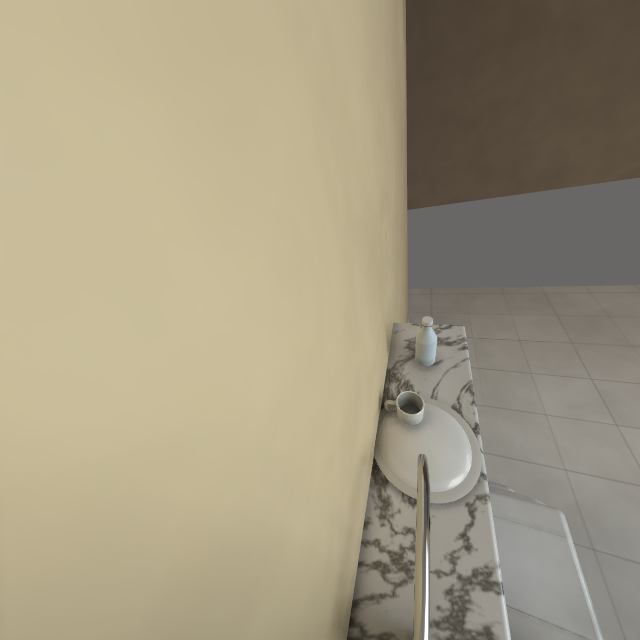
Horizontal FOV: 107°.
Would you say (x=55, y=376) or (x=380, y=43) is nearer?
(x=55, y=376)

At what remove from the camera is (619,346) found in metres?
1.588

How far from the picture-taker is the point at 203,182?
0.126 metres

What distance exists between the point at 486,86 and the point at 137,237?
4.749 m

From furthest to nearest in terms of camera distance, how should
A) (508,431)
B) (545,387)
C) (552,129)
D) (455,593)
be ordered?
(552,129) → (545,387) → (508,431) → (455,593)

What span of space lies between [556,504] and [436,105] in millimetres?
4478

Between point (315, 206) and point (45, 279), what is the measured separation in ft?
0.748

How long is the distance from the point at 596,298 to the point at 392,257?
86.26 inches

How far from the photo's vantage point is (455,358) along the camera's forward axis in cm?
84.0

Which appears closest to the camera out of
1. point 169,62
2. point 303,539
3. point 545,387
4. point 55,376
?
point 55,376

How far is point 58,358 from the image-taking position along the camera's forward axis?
0.077 metres

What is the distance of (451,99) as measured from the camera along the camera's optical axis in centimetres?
321.9

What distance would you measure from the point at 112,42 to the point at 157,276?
0.281 ft

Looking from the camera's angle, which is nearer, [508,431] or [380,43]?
[380,43]

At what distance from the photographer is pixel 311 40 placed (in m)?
0.234

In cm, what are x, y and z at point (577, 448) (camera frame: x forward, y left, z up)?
(124.9, -136.3, -68.0)

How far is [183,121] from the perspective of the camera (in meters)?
0.114

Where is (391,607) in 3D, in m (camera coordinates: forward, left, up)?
(0.466, -0.141, -0.568)

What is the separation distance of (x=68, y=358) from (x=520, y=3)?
4.850 m

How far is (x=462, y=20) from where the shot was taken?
108.99 inches

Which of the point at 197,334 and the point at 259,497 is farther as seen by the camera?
the point at 259,497

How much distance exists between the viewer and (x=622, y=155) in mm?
3085

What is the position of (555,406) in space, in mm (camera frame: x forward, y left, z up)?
(1417, -1415, -520)
